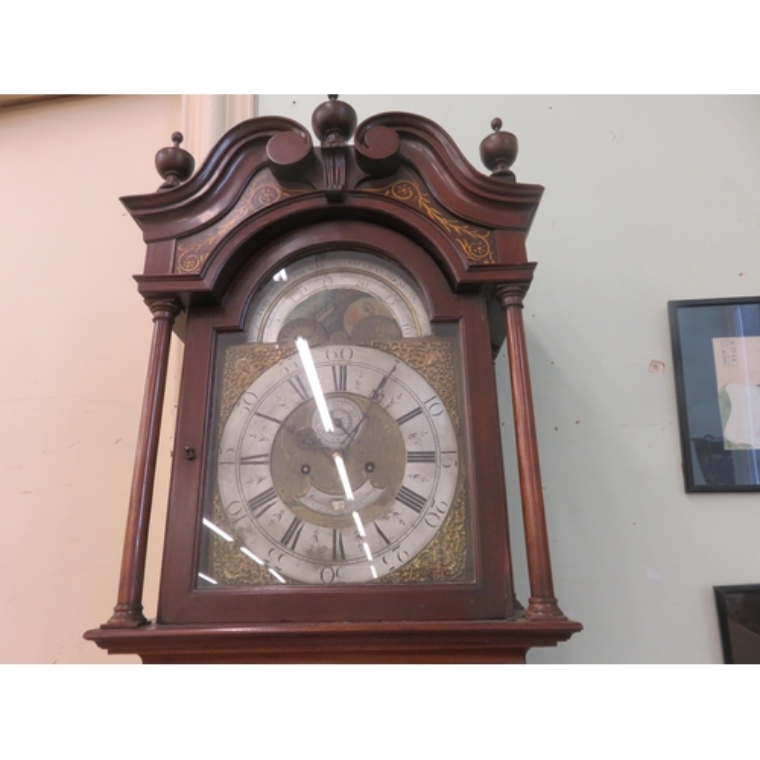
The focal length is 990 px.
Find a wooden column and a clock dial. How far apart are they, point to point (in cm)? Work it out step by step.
Wooden column: at (143, 475), depth ≈ 127.7 cm
Clock dial: at (339, 465), depth ≈ 130.9 cm
Gap across the image ≈ 25.1 cm
Depth gap = 130.9 - 127.7 = 3.2 cm
Distance = sqrt(gap across the image^2 + depth gap^2) = sqrt(25.1^2 + 3.2^2) = 25.3 cm
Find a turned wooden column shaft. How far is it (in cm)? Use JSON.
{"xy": [529, 458], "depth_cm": 125.4}
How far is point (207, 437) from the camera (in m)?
1.322
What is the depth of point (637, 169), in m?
1.743
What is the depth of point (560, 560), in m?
1.536
